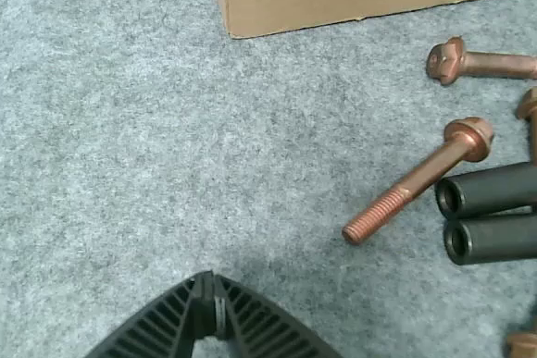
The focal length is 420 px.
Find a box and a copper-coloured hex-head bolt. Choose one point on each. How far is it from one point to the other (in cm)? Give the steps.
Box: pixel (254, 13), depth ≈ 19.6 cm
Copper-coloured hex-head bolt: pixel (469, 135), depth ≈ 17.0 cm
Difference across the image ≈ 10.6 cm
Depth difference = 19.6 - 17.0 = 2.6 cm
Straight-line distance = √(difference across the image² + depth difference²) = √(10.6² + 2.6²) = 10.9 cm
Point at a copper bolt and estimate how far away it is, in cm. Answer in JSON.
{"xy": [523, 341], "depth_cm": 14.4}
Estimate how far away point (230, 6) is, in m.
0.190
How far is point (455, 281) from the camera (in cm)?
16.3
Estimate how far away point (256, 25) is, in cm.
20.4
